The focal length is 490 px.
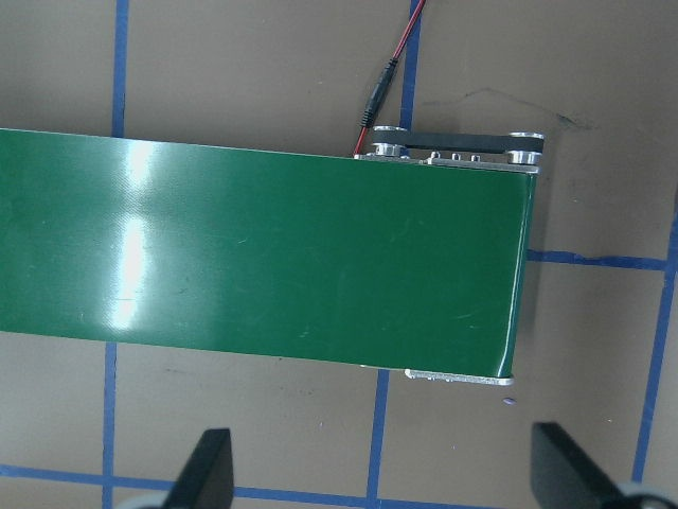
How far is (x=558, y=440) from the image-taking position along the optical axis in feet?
0.430

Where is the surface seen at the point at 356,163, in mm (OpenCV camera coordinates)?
(9, -65, 352)

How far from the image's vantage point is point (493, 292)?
1.184 feet

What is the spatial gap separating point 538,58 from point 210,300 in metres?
0.328

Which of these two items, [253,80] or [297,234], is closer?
[297,234]

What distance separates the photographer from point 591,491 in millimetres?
110

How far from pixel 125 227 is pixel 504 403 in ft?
1.148

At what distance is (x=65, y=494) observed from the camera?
457 mm

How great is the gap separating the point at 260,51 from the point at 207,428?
0.337m

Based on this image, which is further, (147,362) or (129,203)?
(147,362)

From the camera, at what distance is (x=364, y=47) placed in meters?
0.405

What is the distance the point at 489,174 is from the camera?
350 millimetres

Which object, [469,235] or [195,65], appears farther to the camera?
[195,65]

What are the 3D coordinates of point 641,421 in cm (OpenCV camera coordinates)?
(26.8, 15.0, 43.8)

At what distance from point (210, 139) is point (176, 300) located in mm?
142

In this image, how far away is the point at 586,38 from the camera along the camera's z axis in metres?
0.401

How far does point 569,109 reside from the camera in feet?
1.339

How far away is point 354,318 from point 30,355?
0.305 metres

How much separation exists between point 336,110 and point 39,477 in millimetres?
434

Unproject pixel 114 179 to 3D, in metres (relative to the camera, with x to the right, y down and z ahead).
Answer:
(-0.167, -0.054, 0.358)

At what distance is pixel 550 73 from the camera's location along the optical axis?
40.5 cm
